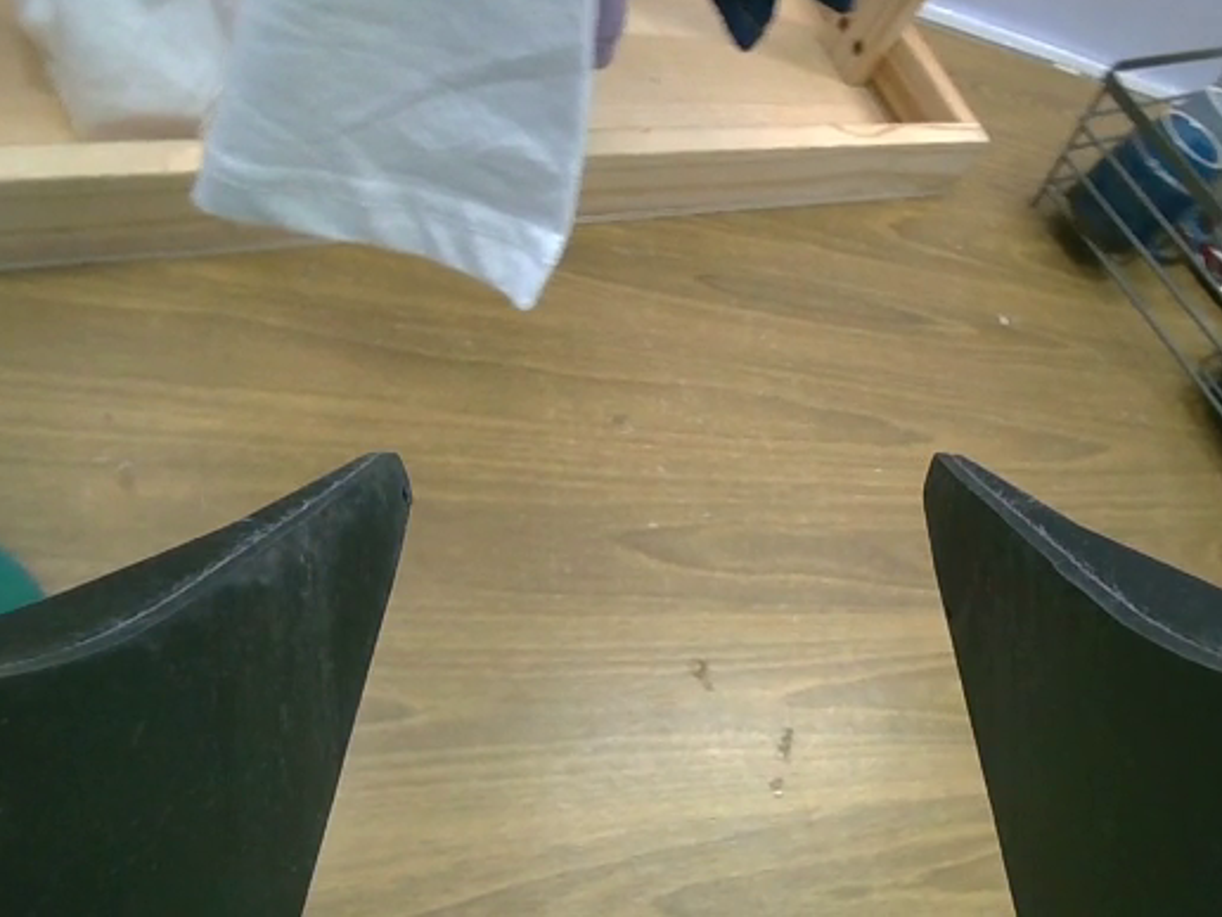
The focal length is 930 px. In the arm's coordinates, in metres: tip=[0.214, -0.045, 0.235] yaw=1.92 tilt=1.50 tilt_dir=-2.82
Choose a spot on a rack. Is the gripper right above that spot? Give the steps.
Rack: pixel (725, 148)
Spot straight below the gripper: (426, 763)
Error right in the image ~ 0.093 m
Error up in the image ~ 0.291 m
Image right, in the arm's axes = (cos(yaw), sin(yaw)) = (cos(1.92), sin(1.92)) = (-0.342, 0.940)
Image up, in the arm's axes = (-sin(yaw), cos(yaw)) = (-0.940, -0.342)
Move = error right * image right + error up * image up = 0.093 * (-0.342, 0.940) + 0.291 * (-0.940, -0.342) = (-0.305, -0.012) m
New position = tip + move = (0.214, -0.045) + (-0.305, -0.012) = (-0.091, -0.057) m
Distance to move = sqrt((-0.305)**2 + (-0.012)**2) = 0.305 m
Lined up (within 0.02 m)? 0.305 >= 0.02, so no
